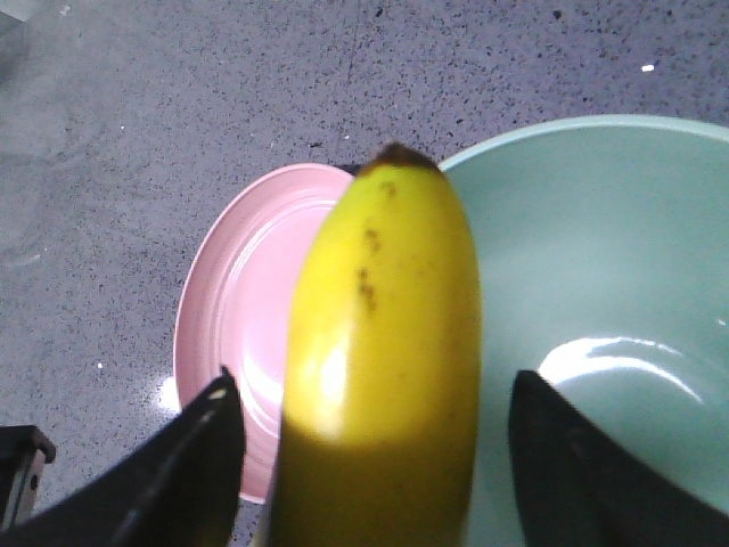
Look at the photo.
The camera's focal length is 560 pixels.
Taking depth into account, the spot at column 247, row 409 and the spot at column 165, row 248 are 0.19 m apart.
Measured from the camera, the spot at column 165, row 248 is 0.48 m away.
From where the picture was taken, the spot at column 660, row 242 is about 0.19 m away.
Seen from the camera, the spot at column 638, row 149 lies at a depth of 0.16 m.
The distance between the lens and the spot at column 207, row 499 is 0.09 m.
Looking through the camera, the spot at column 247, row 409 is about 0.36 m away.
